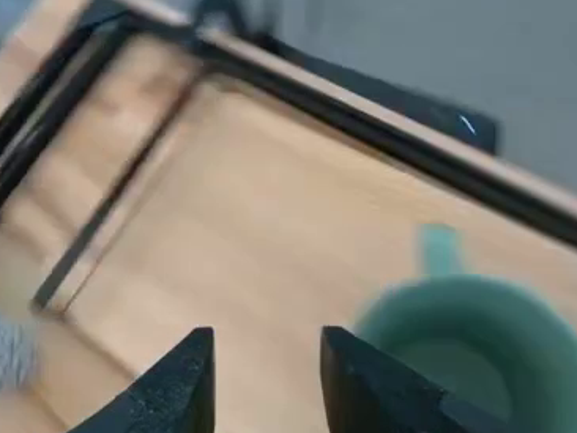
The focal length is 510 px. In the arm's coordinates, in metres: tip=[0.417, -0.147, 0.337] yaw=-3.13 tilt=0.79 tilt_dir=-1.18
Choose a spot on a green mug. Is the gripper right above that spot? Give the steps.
Green mug: at (484, 359)
Spot straight below the gripper: (366, 410)
Offset right in the image ≈ 0.062 m
Offset up in the image ≈ 0.023 m
Image right, in the arm's axes = (cos(yaw), sin(yaw)) = (cos(-3.13), sin(-3.13)) = (-1.000, -0.012)
Image up, in the arm's axes = (-sin(yaw), cos(yaw)) = (0.012, -1.000)
Move = offset right × image right + offset up × image up = 0.062 × (-1.000, -0.012) + 0.023 × (0.012, -1.000) = (-0.062, -0.024) m
Goal = tip + move = (0.417, -0.147) + (-0.062, -0.024) = (0.355, -0.171) m
Length of the move = √((-0.062)² + (-0.024)²) = 0.066 m
Lined up (within 0.02 m)? 0.066 ≥ 0.02, so no
